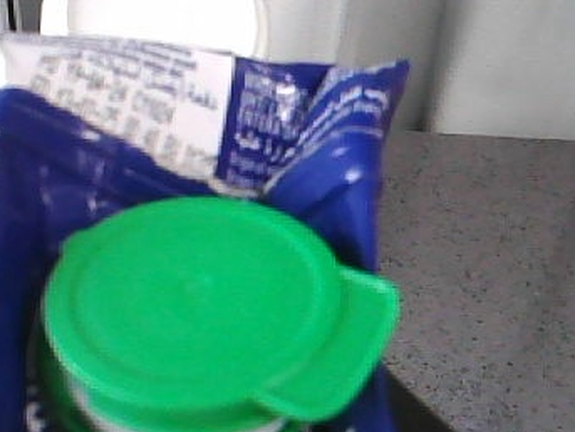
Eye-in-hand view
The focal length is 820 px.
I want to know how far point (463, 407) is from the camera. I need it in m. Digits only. 0.346
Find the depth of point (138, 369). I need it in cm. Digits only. 7.4
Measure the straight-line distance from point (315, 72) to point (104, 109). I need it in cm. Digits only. 2.7
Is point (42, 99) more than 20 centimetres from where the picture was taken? Nope
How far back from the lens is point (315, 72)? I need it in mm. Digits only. 103
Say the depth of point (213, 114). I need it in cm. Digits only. 9.9
